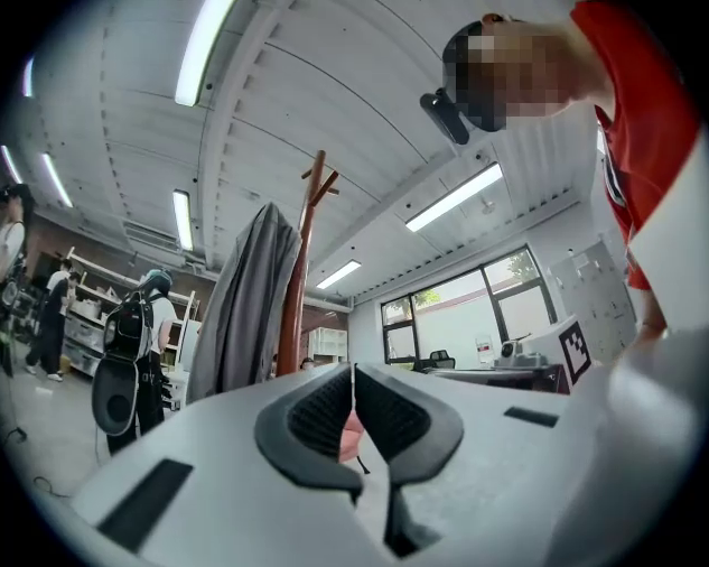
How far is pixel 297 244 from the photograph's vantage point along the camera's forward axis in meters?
0.300

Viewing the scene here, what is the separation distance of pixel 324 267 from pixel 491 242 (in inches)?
127.30

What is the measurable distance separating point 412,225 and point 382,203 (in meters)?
0.487

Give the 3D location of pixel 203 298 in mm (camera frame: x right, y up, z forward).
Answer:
(-3144, -319, 2813)

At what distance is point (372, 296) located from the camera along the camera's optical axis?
4.637 meters

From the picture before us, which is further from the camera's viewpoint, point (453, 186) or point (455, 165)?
point (453, 186)

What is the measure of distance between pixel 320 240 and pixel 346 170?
1294mm

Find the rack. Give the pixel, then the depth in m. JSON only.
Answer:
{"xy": [295, 299], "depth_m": 0.269}

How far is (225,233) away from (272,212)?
2.994 meters

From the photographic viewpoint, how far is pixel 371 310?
15.344 feet

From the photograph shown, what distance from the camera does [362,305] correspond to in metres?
4.947

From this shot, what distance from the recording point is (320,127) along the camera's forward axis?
123.2 cm

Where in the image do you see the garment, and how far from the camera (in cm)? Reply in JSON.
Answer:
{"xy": [248, 299], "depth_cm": 22.0}

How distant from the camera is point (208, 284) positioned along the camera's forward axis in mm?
2972

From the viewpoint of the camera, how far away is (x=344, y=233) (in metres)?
2.590

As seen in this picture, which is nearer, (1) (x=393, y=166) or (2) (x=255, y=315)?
(2) (x=255, y=315)

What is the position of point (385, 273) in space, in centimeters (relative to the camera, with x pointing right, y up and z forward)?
(73.4, 22.4, 390.8)

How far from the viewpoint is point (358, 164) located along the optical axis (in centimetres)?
161.1

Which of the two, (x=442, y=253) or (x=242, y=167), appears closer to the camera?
(x=242, y=167)
